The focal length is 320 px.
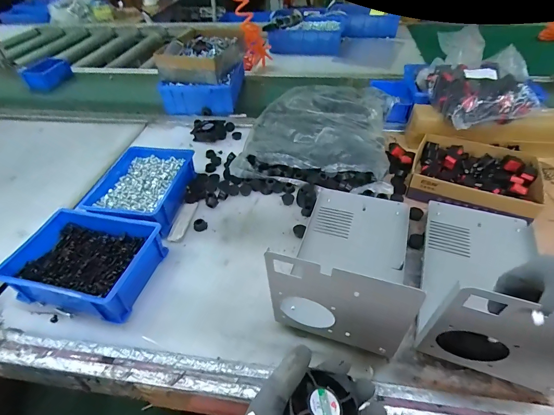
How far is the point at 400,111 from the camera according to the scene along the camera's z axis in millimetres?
806

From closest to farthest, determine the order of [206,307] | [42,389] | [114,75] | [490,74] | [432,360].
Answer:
1. [432,360]
2. [206,307]
3. [490,74]
4. [42,389]
5. [114,75]

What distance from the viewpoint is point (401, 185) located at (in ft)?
2.027

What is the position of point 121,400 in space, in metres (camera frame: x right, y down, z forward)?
(-0.525, 0.652, 1.083)

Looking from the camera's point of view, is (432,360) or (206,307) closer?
(432,360)

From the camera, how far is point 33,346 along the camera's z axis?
43.1 cm

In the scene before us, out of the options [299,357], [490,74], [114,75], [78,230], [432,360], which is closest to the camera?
[299,357]

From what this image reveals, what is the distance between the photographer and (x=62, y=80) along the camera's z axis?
1216 millimetres

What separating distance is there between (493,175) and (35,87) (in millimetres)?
1446

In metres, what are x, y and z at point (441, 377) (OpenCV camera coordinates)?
(0.201, 0.208, 0.390)

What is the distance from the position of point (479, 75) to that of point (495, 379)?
0.587m

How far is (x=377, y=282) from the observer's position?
1.292ft

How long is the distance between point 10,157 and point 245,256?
73.4 centimetres

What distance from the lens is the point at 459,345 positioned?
363 mm

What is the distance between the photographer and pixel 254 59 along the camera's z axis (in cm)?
112.8

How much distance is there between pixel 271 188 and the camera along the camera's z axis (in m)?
0.647

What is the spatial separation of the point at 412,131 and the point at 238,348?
22.88 inches

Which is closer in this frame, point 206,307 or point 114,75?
point 206,307

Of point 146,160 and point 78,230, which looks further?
point 146,160

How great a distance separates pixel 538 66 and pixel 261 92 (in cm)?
82.9

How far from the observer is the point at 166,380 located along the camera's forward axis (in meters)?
0.396

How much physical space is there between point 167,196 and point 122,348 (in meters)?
0.254

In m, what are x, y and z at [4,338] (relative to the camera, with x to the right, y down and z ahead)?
(-0.375, 0.180, 0.442)
